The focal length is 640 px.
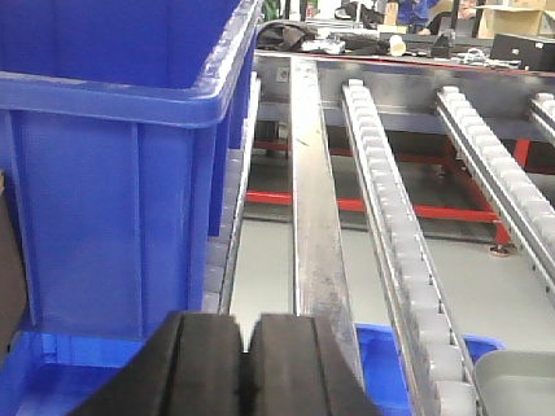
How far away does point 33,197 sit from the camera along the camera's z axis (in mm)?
348

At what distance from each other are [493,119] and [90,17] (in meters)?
0.630

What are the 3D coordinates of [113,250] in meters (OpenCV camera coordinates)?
(-0.096, 0.025, 0.367)

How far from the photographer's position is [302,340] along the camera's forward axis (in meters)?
0.107

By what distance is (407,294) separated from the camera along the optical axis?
1.626 feet

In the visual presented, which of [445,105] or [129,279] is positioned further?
[445,105]

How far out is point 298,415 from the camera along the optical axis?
0.086 m

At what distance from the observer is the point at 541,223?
0.644 meters

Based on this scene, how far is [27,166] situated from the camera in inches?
13.33

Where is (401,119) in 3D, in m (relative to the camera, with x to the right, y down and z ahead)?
(0.191, -0.137, 1.014)

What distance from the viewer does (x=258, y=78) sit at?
39.77 inches

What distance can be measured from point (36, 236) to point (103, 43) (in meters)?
0.408

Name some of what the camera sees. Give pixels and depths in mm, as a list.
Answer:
- blue box (91, 134): 329 mm

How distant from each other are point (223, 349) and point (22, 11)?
703 mm

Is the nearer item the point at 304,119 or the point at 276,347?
the point at 276,347

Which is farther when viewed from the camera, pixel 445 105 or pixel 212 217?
pixel 445 105

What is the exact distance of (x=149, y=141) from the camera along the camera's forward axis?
1.089 ft

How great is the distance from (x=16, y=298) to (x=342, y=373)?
1.025ft
